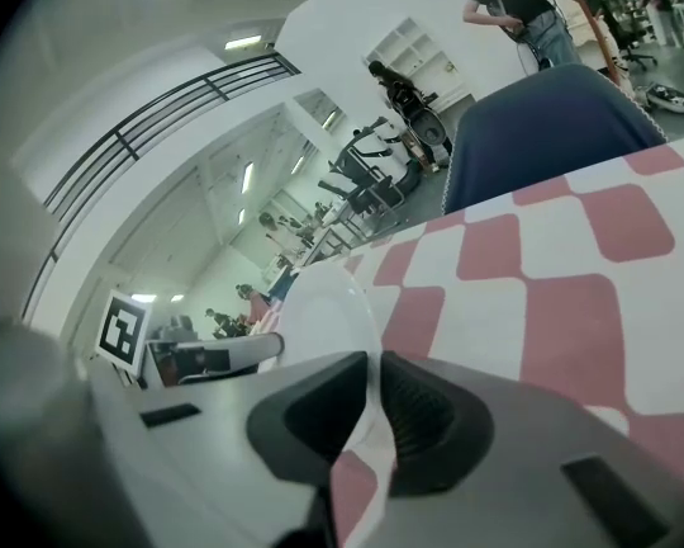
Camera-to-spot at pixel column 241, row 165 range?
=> Approximately 358 cm
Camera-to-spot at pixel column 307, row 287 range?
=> Approximately 16 cm
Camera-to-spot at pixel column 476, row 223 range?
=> Approximately 18 cm
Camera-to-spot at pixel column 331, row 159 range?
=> Approximately 289 cm
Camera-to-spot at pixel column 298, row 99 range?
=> Approximately 260 cm
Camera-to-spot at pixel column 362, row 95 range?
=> Approximately 240 cm
